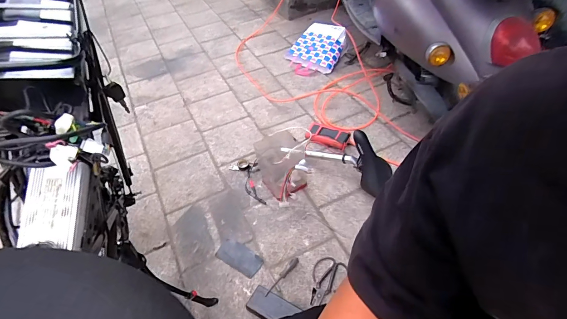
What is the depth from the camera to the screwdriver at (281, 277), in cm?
99.8
